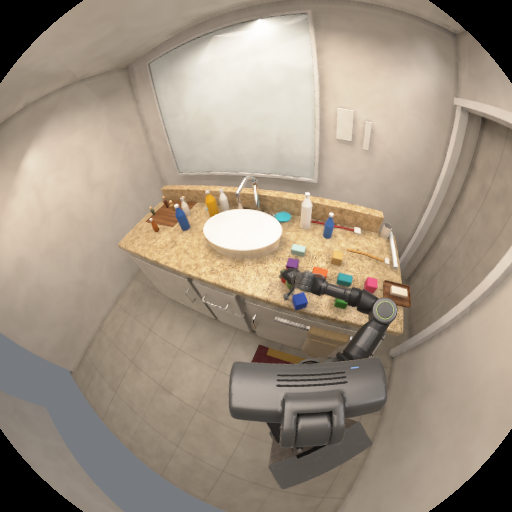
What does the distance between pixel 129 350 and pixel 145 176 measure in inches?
86.65

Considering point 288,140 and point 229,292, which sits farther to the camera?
point 288,140

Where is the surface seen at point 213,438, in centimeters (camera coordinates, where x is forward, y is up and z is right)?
(98.8, -152.2, -35.4)

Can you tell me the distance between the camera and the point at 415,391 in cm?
69.7

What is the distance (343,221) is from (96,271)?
103.90 inches

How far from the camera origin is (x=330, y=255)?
1040 millimetres

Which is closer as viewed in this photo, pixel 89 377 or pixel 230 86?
pixel 230 86

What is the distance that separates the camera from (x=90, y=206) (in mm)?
1448

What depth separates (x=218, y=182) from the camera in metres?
2.08

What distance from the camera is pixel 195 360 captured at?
1495mm

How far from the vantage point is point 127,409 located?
1.10 metres

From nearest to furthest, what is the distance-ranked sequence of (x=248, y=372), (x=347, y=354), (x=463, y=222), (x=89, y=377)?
(x=248, y=372) < (x=347, y=354) < (x=463, y=222) < (x=89, y=377)

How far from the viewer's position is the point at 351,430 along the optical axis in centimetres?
24.7

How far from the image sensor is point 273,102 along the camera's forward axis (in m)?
1.13

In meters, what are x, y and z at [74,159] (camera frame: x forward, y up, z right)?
(1.072, 1.001, -1.882)

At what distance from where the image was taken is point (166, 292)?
5.706 ft

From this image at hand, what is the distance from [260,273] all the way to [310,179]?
3.479ft

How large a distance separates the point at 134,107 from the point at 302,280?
2.72 meters

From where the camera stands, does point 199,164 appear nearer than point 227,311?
No

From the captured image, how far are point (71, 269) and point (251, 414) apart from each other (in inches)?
93.41

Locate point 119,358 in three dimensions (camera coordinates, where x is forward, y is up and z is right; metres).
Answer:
(1.481, -1.162, -1.547)

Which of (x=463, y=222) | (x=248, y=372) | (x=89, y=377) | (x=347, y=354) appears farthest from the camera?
(x=89, y=377)

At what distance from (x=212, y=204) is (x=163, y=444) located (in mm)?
2185
